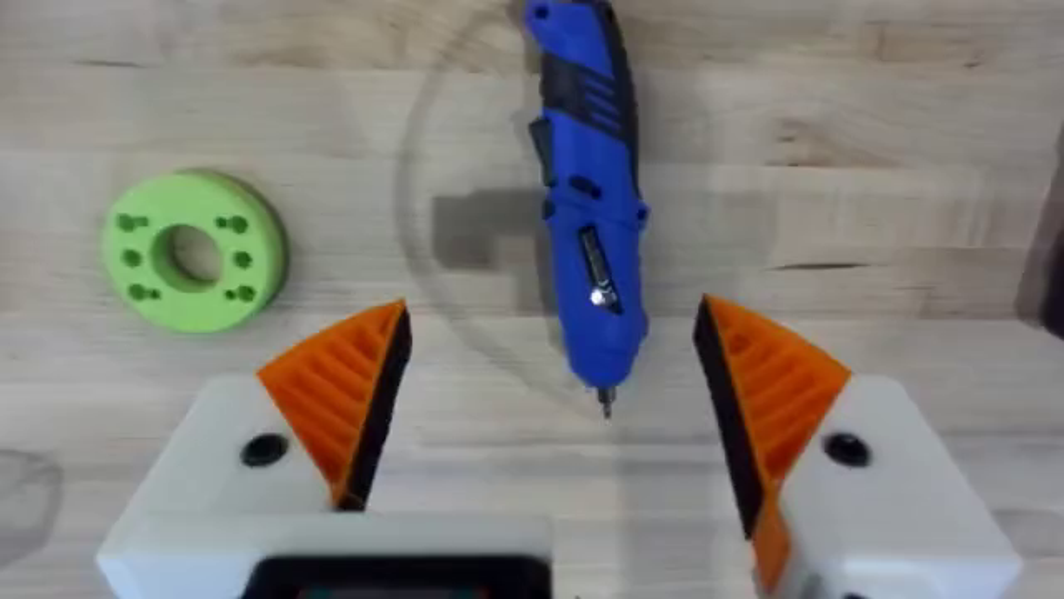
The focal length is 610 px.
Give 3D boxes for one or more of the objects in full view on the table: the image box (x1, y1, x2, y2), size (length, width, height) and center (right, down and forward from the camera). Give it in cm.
green plastic ring: [103, 171, 286, 333]; [9.2, 8.4, 2.2]; [-18.2, -2.7, 33.6] cm

